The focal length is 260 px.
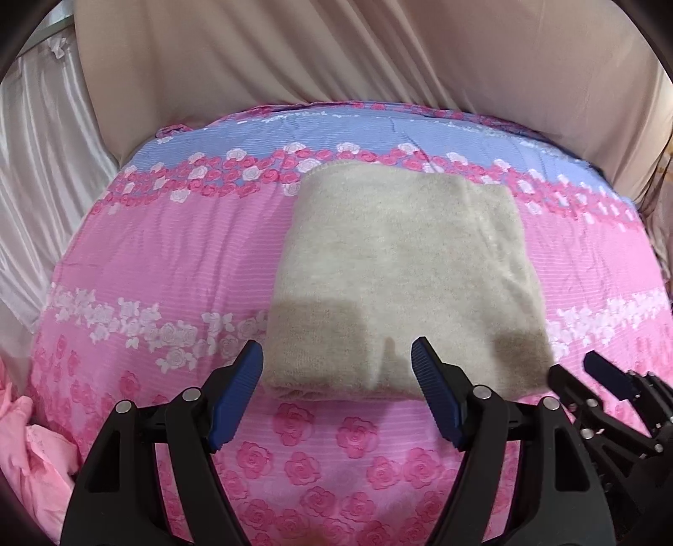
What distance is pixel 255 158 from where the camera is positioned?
0.363 meters

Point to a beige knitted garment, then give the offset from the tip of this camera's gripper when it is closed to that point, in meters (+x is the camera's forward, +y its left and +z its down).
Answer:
[403,273], offset (0.079, -0.057, -0.037)

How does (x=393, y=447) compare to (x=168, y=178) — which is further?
(x=168, y=178)

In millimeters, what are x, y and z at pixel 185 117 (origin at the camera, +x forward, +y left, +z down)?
(467, 370, -392)

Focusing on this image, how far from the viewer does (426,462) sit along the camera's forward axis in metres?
0.163

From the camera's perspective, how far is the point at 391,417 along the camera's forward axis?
18.5 cm

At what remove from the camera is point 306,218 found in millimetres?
241

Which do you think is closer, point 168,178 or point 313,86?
point 168,178

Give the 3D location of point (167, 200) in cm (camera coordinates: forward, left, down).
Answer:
(32.3, 25.8, -11.6)

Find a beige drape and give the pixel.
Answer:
(336,50)

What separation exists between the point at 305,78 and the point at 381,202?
0.405 meters

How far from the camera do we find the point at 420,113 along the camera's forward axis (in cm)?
45.6

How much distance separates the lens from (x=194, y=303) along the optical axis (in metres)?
0.238

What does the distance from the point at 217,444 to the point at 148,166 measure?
0.539m

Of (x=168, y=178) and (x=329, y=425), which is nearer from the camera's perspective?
(x=329, y=425)

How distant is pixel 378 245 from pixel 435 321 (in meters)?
0.081

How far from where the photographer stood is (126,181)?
1.200 ft

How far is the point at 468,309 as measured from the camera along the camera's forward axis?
0.634 feet

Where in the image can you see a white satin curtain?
(38, 167)

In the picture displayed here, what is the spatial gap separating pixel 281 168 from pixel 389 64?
336 mm

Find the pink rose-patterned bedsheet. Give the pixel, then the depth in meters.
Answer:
(168, 251), 0.273 meters
